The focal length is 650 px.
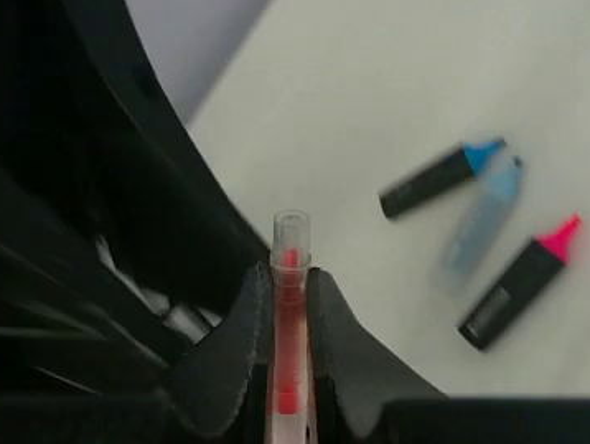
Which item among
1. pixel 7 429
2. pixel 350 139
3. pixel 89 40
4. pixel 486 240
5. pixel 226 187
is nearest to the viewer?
pixel 7 429

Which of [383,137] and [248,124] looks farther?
[248,124]

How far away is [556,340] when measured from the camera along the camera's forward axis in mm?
370

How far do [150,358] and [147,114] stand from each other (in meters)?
0.063

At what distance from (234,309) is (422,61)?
0.448 m

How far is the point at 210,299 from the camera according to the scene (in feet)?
0.573

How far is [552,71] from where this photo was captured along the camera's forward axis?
0.442 meters

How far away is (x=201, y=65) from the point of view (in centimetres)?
72.7

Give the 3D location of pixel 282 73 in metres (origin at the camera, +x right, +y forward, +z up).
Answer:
(-0.012, 0.638, 0.148)

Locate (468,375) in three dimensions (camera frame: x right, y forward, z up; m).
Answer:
(0.106, 0.395, -0.093)

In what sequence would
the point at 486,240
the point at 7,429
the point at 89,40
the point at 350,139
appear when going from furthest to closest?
the point at 350,139 > the point at 486,240 > the point at 89,40 > the point at 7,429

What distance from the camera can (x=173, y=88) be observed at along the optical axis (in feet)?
2.358

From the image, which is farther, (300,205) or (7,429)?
(300,205)

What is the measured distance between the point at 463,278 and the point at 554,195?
7.7cm

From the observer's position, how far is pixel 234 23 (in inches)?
28.71

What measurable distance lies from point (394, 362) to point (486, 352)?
32.3cm

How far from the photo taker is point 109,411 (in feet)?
0.118

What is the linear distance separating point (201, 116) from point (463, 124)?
1.059 ft

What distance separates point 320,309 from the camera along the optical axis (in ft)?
0.383

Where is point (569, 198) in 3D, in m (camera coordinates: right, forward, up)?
(0.170, 0.398, 0.014)

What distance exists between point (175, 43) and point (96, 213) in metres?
0.556

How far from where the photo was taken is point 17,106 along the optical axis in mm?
156

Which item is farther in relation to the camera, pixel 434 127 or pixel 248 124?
pixel 248 124
